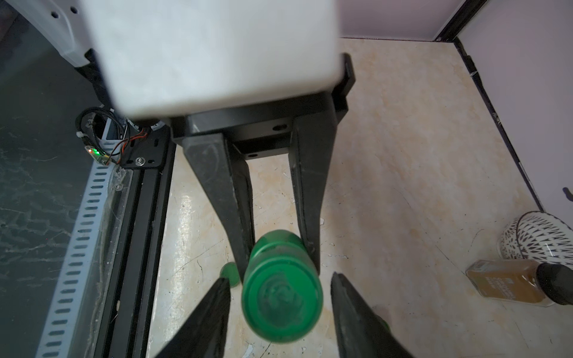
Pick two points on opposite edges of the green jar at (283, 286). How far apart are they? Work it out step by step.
True span ~ 3.1 cm
Edge pixels: (243, 286), (321, 286)
Span in pixels = 321 - 243 = 78 px
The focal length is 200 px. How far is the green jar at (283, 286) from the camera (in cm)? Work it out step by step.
Depth = focal length * true span / span in pixels = 200 * 3.1 / 78 = 7.9 cm
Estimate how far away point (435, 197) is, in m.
0.39
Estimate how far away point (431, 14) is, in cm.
56.0
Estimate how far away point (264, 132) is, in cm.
10.2
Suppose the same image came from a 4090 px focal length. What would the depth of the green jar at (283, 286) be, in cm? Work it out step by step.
Depth = focal length * true span / span in pixels = 4090 * 3.1 / 78 = 162.6 cm
